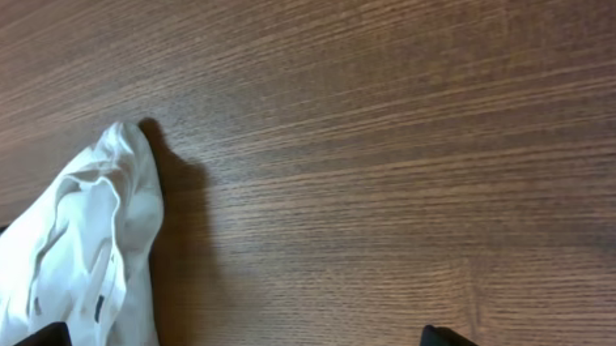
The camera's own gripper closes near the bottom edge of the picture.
- After going 0.2 m forward, am I still short of the white garment located at x=66, y=261? (Y/N)
- N
- What lateral offset do the fingertips have to make up to be aligned with the white garment located at x=66, y=261? Measure in m. Reply in plain English.
- Roughly 0.10 m left for the white garment located at x=66, y=261.
